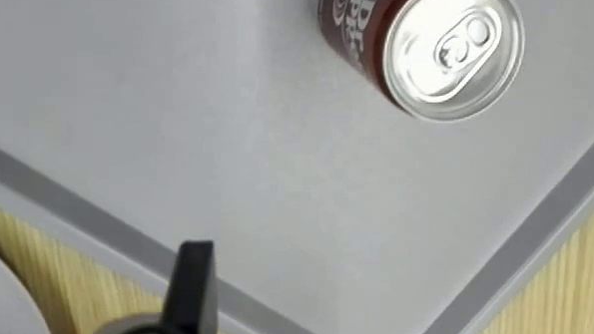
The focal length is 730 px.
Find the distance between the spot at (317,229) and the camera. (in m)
0.404 metres
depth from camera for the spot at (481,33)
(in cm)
26.8 centimetres
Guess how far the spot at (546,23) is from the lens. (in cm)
38.5 centimetres
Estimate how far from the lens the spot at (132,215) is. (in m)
0.377 metres
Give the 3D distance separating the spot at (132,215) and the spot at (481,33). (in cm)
20.1 centimetres
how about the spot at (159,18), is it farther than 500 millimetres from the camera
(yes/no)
No
